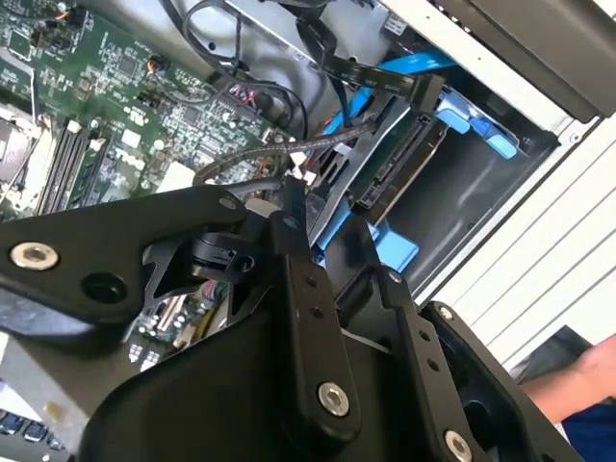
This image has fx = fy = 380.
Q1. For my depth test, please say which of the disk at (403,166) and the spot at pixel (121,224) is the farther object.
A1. The disk at (403,166) is further away.

